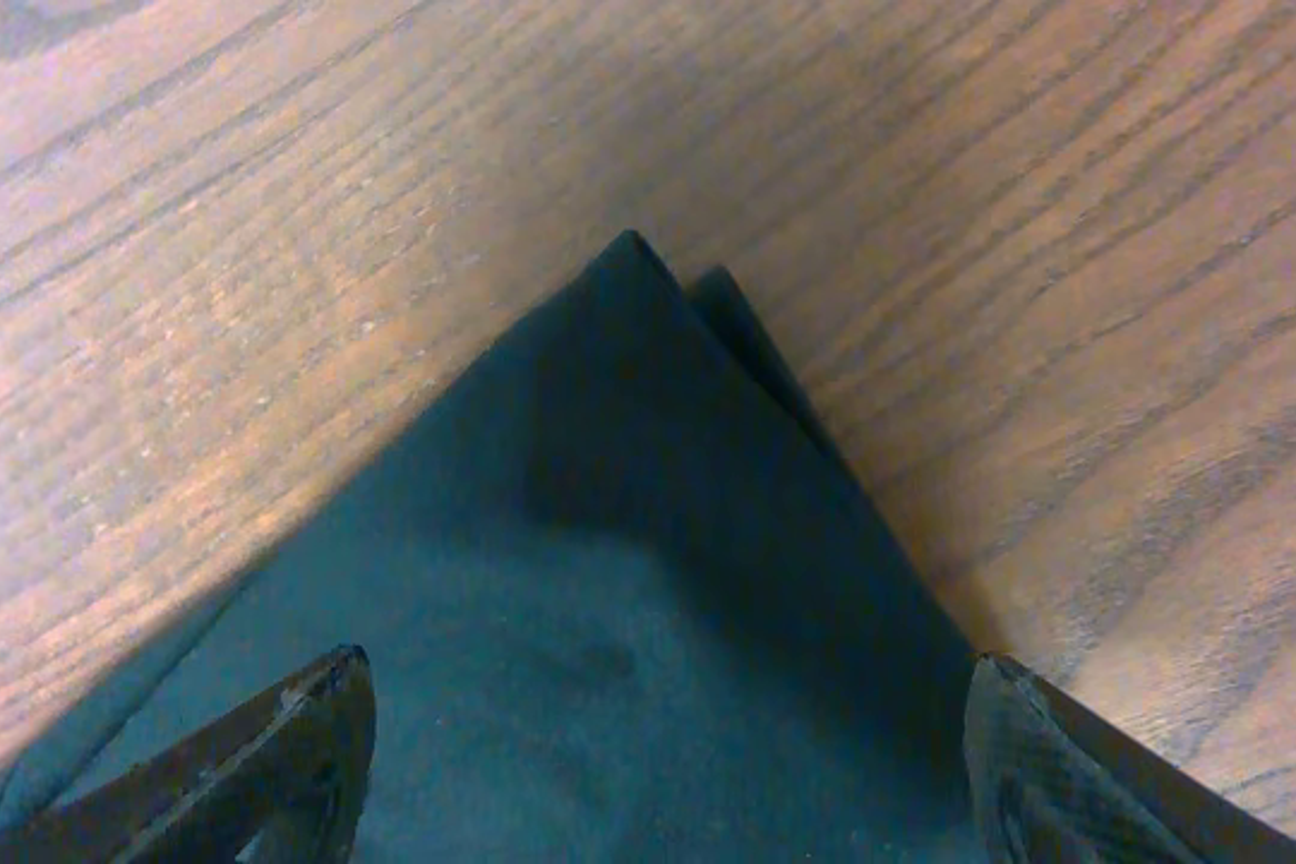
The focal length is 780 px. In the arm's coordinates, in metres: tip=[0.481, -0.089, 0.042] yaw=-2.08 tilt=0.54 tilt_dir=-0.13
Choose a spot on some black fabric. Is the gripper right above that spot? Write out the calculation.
Black fabric: pixel (606, 565)
Going straight down, the gripper lands at: (726, 640)
Gap right in the picture ≈ -0.022 m
Gap up in the picture ≈ 0.013 m
Picture right, in the arm's axes = (cos(yaw), sin(yaw)) = (cos(-2.08), sin(-2.08)) = (-0.487, -0.873)
Picture up, in the arm's axes = (-sin(yaw), cos(yaw)) = (0.873, -0.487)
Move = gap right · picture right + gap up · picture up = -0.022 · (-0.487, -0.873) + 0.013 · (0.873, -0.487) = (0.022, 0.013) m
Target = tip + move = (0.481, -0.089) + (0.022, 0.013) = (0.503, -0.076) m
Distance to move = √(0.022² + 0.013²) = 0.026 m
Lined up (within 0.02 m)? 0.026 ≥ 0.02, so no
